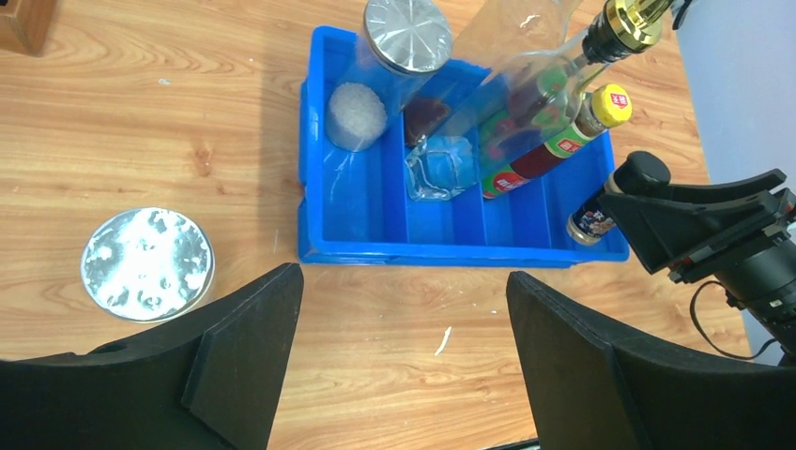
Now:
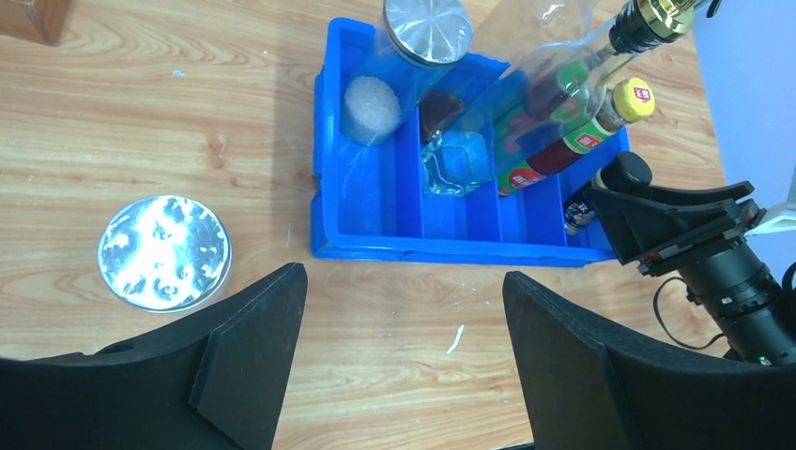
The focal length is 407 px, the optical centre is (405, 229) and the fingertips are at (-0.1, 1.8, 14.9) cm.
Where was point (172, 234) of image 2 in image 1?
[155, 246]
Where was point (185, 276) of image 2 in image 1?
[168, 286]
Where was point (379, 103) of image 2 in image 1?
[364, 109]
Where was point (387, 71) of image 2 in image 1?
[371, 78]
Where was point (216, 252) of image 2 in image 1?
[199, 263]
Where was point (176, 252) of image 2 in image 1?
[159, 263]
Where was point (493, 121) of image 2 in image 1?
[477, 125]
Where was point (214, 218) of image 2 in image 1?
[197, 230]
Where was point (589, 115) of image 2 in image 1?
[567, 121]
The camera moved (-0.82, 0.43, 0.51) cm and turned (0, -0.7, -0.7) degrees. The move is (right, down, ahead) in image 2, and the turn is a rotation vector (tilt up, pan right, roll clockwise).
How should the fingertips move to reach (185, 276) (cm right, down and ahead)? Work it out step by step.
Same point in image 1: (168, 286)
Lens distortion: small
With the camera's turn undone = (168, 286) rotated by (0, 0.7, 0.7) degrees = (174, 283)
Shift in x = 174 - 185 = -11 px
Pixels from centre = 174 - 405 = -231 px
Depth = (focal length × move right - pixels from centre × move ahead) / shift = (407 × (-0.82) - (-231) × 0.51) / (-11) = (-333.74 - (-117.81)) / (-11) = -215.93 / (-11) = 19.6 cm
Right of the camera = (x - centre x) × depth / focal length = (185 - 405) × 19.6 / 407 = -10.6 cm
Down from the camera = (y - centre y) × depth / focal length = (276 - 229) × 19.6 / 407 = 2.3 cm
From the fingertips = (right, down, depth) - fingertips = (-10.6, 2.3, 19.6) - (-0.1, 1.8, 14.9) = (-10.5, 0.5, 4.7) cm
If I closed now, would that point be between the fingertips? no
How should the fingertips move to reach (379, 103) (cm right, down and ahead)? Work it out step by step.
Same point in image 1: (364, 109)
Lens distortion: small
With the camera's turn undone = (364, 109) rotated by (0, 0.7, 0.7) degrees = (370, 109)
Shift in x = 370 - 379 = -9 px, too small to triangulate
Estimated depth ≈ 35.8 cm
Right of the camera = (x - centre x) × depth / focal length = (379 - 405) × 35.8 / 407 = -2.3 cm
Down from the camera = (y - centre y) × depth / focal length = (103 - 229) × 35.8 / 407 = -11.1 cm
From the fingertips = (right, down, depth) - fingertips = (-2.3, -11.1, 35.8) - (-0.1, 1.8, 14.9) = (-2.2, -12.9, 20.9) cm
If I closed now, would that point be between the fingertips? no
